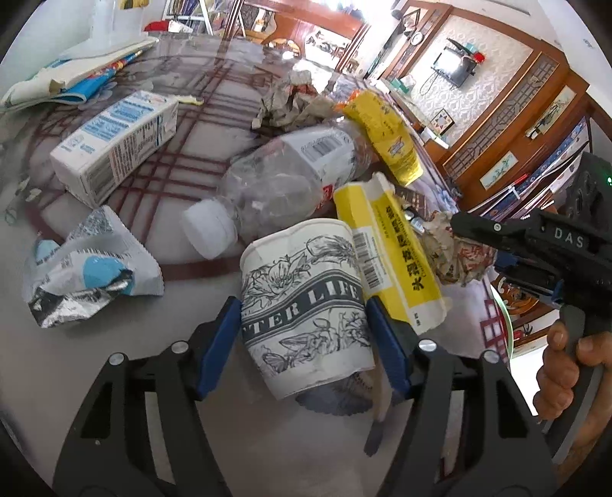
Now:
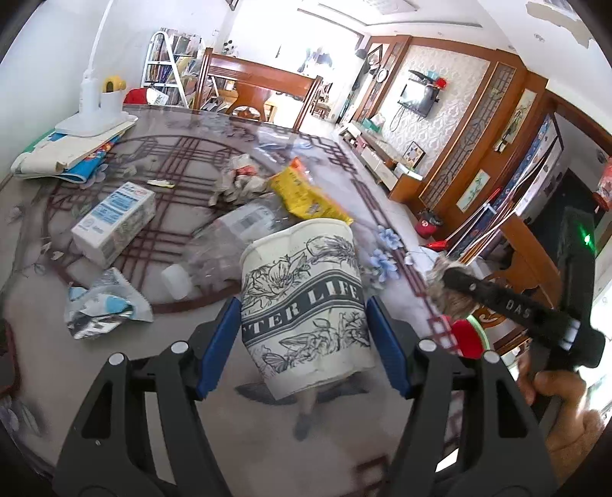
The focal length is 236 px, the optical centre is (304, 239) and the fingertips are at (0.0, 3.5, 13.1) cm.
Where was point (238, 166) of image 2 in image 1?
[297, 81]
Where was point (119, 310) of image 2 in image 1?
[106, 281]
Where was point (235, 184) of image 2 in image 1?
[292, 103]
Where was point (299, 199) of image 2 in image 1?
[386, 131]
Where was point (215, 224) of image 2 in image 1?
[270, 147]
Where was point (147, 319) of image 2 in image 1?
[154, 292]
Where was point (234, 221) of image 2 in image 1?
[303, 143]
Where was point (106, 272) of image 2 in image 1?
[93, 214]
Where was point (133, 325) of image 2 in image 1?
[130, 302]
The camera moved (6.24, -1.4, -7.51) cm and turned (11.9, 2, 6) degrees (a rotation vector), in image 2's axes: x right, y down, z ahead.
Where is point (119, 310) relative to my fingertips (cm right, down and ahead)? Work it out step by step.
In image 1: (106, 281)
Lens distortion: too large to triangulate
Depth by eye ≈ 14.5 cm
Right of the camera ≈ -15.4 cm
Down from the camera ≈ 5.9 cm
From the fingertips = (right, down, depth) − fingertips = (-15.4, 5.9, 14.5) − (0.0, 3.5, 13.1) = (-15.4, 2.4, 1.4) cm
Would closing now pinch that exact spot? no
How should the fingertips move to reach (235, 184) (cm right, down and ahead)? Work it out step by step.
In image 1: (292, 103)
Lens distortion: significant, but it mostly cancels in the depth
Without the rotation = (292, 103) rotated by (-11.9, -2, -6) degrees = (275, 164)
Shift in x = 275 − 235 = 40 px
Pixels from centre = 275 − 304 = -29 px
Depth = (focal length × move right − pixels from centre × move ahead) / shift = (236 × 6.24 − (-29) × (-7.51)) / 40 = (1472.64 − 217.79) / 40 = 1254.85 / 40 = 31.4 cm
Right of the camera ≈ -9.7 cm
Down from the camera ≈ -7.7 cm
From the fingertips = (right, down, depth) − fingertips = (-9.7, -7.7, 31.4) − (0.0, 3.5, 13.1) = (-9.7, -11.2, 18.3) cm
Would closing now pinch that exact spot? no
